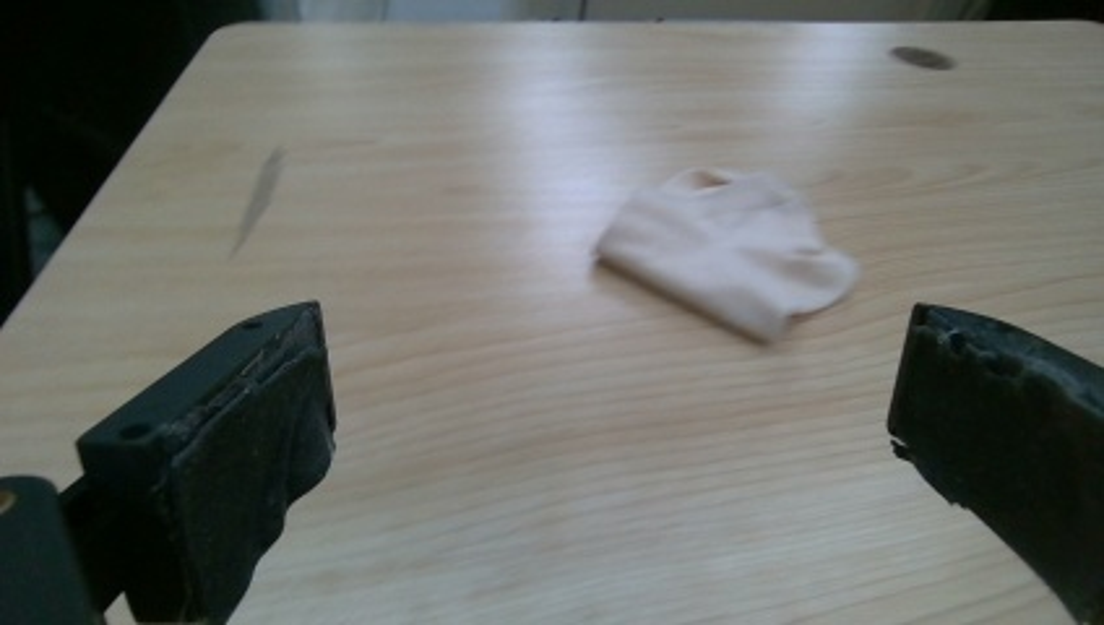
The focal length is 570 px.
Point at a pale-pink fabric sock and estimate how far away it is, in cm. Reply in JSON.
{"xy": [712, 238], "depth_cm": 23.9}
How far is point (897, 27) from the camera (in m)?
0.508
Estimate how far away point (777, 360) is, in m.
0.211
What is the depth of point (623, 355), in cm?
20.8
